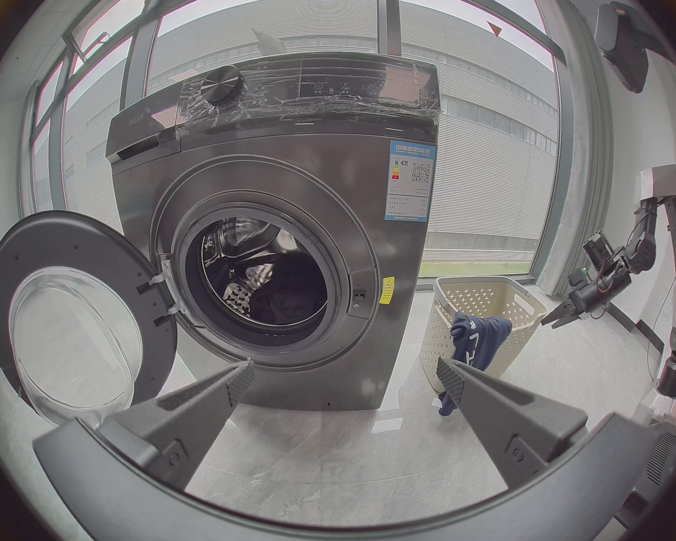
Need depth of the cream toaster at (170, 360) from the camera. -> There isn't a cream toaster in this view.
dist the drum at (282, 299) to point (377, 205)? -> Going straight from the drum at (282, 299) to point (377, 205) covers 345 millimeters.
